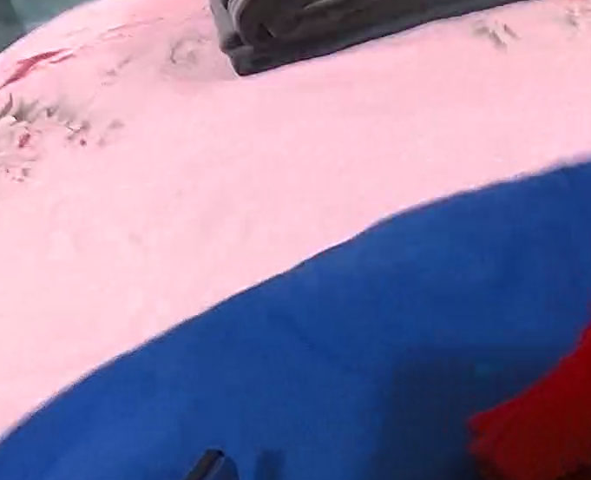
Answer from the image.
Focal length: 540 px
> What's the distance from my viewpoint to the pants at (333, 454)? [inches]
roughly 4.8 in
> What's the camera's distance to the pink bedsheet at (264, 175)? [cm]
roughly 25.9 cm
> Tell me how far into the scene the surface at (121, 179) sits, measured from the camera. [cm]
roughly 30.4 cm
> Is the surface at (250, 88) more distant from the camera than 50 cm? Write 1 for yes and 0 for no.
0
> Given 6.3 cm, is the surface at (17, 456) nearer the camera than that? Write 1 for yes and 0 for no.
0
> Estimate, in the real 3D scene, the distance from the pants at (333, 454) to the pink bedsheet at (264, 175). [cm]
roughly 16.2 cm
